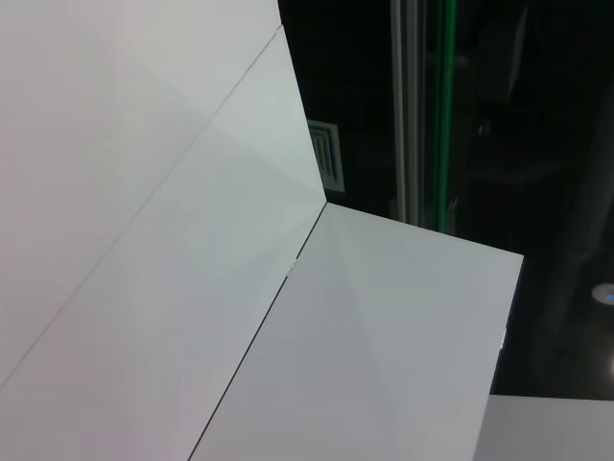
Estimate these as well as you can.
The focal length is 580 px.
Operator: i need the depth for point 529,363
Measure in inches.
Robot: I'd say 174.8 in.
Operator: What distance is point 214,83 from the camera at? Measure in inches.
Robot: About 30.4 in.
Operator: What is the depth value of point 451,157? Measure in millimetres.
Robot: Approximately 3030 mm.
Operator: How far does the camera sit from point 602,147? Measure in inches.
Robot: Maybe 106.2 in.
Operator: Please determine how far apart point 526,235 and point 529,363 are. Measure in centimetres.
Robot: 155.3 cm or so.
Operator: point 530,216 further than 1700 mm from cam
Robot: Yes
